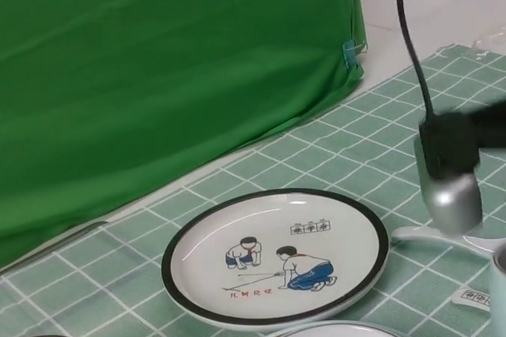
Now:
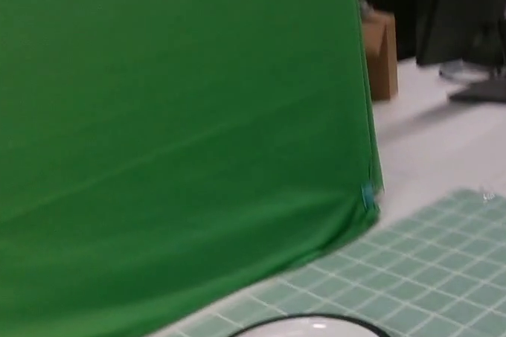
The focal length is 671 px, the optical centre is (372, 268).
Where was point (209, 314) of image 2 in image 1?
[179, 189]
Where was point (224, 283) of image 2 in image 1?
[193, 154]
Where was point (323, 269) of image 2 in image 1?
[301, 138]
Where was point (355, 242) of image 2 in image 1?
[336, 108]
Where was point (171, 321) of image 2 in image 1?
[138, 197]
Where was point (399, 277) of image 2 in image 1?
[384, 146]
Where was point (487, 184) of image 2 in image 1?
[480, 40]
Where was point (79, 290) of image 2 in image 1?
[31, 165]
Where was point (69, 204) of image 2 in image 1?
[8, 67]
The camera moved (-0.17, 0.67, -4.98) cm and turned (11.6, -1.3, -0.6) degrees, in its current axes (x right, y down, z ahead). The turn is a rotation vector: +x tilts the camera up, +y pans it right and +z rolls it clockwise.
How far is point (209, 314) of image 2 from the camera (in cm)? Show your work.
Same point in image 1: (179, 189)
Lens distortion: small
Corrected for the turn = (179, 189) rotated by (-11.6, 1.3, 0.6) degrees = (196, 323)
Shift in x = 196 − 209 = -13 px
Pixels from centre = 196 − 372 = -176 px
Depth = (focal length × move right − pixels from centre × move ahead) ÷ shift = (671 × (-0.17) − (-176) × (-4.98)) ÷ (-13) = (-114.07 − 876.48) ÷ (-13) = -990.55 ÷ (-13) = 76.2 cm
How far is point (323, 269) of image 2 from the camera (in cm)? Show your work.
Same point in image 1: (301, 138)
Lens distortion: small
Corrected for the turn = (301, 138) rotated by (-11.6, 1.3, 0.6) degrees = (318, 275)
Shift in y = 275 − 269 = 6 px, too small to triangulate
Depth ≈ 83.6 cm
